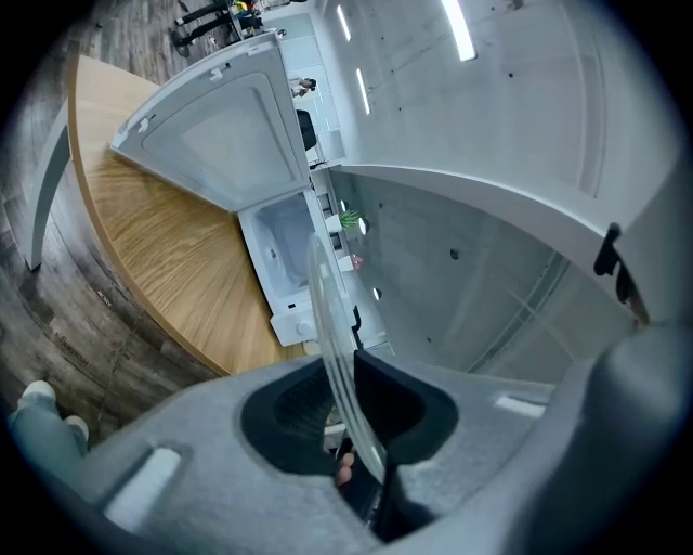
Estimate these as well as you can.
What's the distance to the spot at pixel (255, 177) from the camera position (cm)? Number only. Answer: 31.3
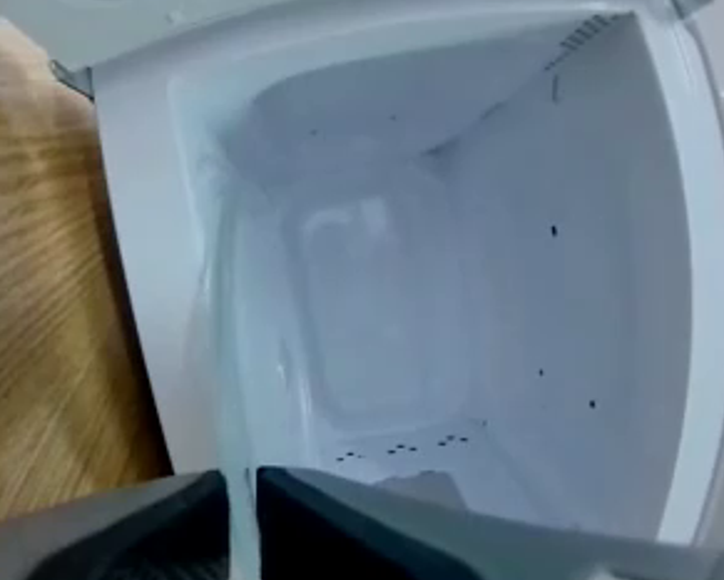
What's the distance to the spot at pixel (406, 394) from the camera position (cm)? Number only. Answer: 39.3
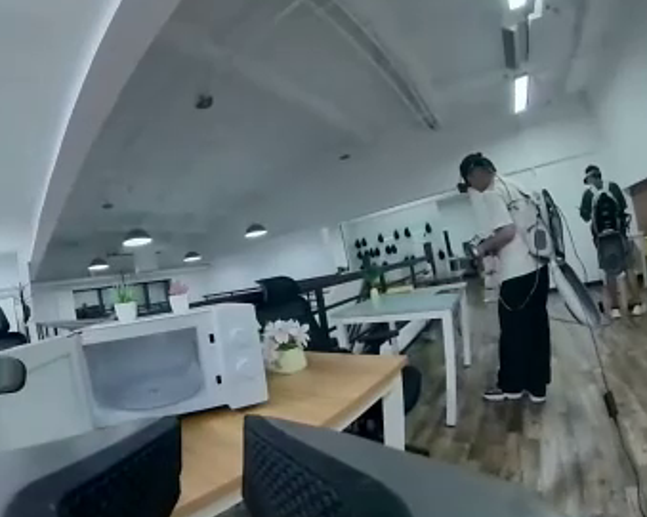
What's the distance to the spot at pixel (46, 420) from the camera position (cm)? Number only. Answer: 28.7
